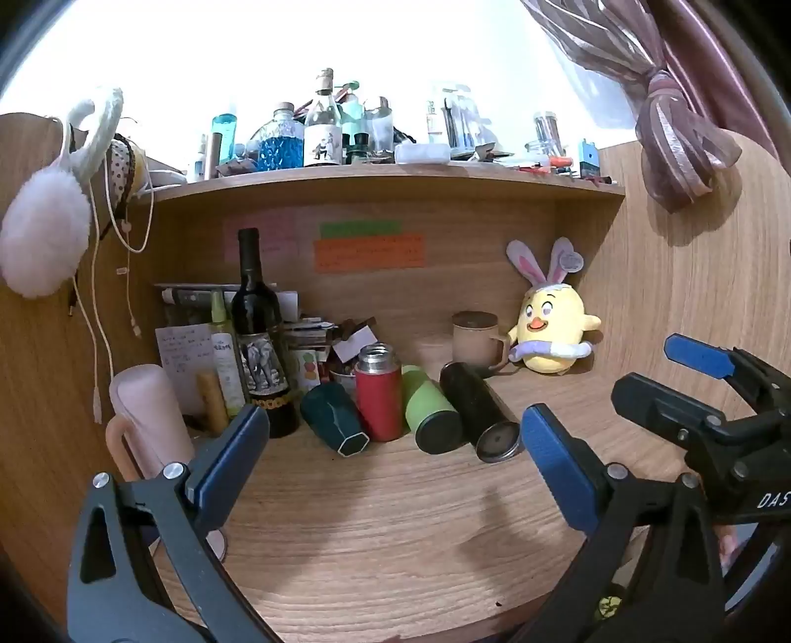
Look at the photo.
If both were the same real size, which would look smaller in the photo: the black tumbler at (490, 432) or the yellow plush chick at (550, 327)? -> The yellow plush chick
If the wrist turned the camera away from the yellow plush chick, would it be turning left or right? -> Left
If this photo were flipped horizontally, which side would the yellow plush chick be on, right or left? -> Left
